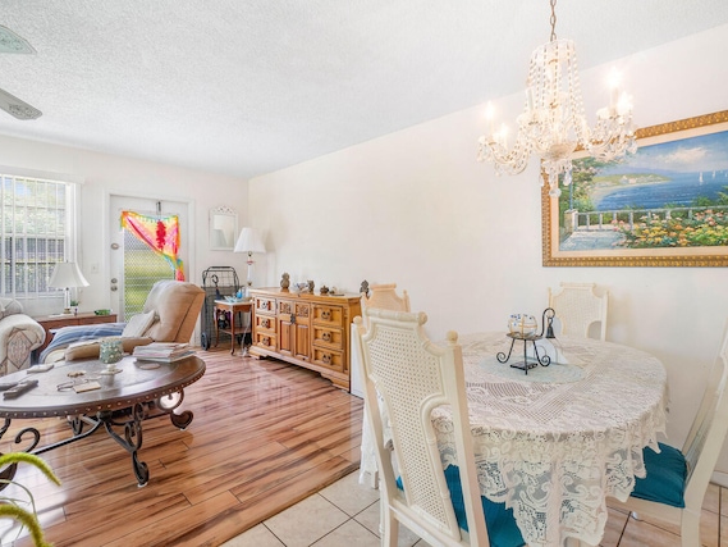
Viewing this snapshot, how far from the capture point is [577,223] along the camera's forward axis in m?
2.51

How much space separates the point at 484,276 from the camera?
2998 mm

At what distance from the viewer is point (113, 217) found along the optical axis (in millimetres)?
4694

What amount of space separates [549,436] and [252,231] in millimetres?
4765

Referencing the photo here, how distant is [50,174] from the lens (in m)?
4.13

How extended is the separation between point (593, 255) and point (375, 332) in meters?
2.01

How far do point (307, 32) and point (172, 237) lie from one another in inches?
156

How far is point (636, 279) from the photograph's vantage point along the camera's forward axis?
2310 millimetres

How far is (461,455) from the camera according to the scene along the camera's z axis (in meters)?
1.04

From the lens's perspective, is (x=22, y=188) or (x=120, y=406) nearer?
(x=120, y=406)

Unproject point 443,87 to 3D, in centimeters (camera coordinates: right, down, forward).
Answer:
(61, -142, 277)

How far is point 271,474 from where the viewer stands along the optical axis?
2136mm

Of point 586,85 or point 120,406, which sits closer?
point 120,406

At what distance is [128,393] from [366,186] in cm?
287

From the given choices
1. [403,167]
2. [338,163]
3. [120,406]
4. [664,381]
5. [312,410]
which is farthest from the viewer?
[338,163]

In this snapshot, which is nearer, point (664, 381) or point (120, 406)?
point (664, 381)

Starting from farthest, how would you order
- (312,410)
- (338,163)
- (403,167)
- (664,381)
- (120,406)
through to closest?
(338,163)
(403,167)
(312,410)
(120,406)
(664,381)

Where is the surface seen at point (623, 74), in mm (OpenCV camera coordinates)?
(1688, -1288, 2324)

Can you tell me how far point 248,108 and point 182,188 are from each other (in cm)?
260

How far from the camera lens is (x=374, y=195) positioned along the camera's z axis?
3.88 meters

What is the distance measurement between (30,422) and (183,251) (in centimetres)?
284

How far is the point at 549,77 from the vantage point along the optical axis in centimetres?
178

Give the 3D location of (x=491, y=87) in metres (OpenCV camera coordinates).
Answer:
(0.98, -1.41, 2.74)
